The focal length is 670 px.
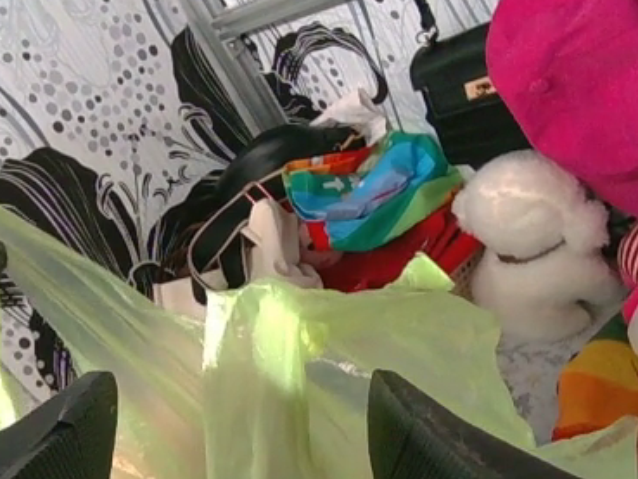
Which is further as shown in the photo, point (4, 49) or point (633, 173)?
point (4, 49)

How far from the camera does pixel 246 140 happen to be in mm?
1064

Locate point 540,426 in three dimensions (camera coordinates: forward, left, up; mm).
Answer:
(691, -222, -189)

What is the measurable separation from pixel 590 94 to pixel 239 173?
480mm

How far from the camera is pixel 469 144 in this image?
772 mm

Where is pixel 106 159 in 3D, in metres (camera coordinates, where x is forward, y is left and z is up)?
(0.899, 0.289, 0.108)

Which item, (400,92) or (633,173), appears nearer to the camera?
(633,173)

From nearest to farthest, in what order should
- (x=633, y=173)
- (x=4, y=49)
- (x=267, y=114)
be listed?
(x=633, y=173), (x=4, y=49), (x=267, y=114)

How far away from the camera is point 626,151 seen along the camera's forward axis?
0.551 metres

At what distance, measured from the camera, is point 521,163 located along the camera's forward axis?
689mm

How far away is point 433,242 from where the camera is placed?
798 mm

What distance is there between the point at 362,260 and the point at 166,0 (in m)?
0.461

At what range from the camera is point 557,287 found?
72.9cm

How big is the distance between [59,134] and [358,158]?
1.287 ft

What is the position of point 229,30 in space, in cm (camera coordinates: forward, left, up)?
(96.7, 12.9, 29.4)

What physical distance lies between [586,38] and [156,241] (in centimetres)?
63.4

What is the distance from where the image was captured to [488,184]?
0.697m

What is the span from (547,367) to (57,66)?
0.688m

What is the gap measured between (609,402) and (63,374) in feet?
2.147

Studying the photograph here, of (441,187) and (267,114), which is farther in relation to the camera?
(267,114)

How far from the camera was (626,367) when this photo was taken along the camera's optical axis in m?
0.630

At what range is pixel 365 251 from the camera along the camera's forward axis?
32.80 inches

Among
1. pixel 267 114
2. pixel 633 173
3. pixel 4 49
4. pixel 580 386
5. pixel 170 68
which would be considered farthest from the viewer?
pixel 267 114
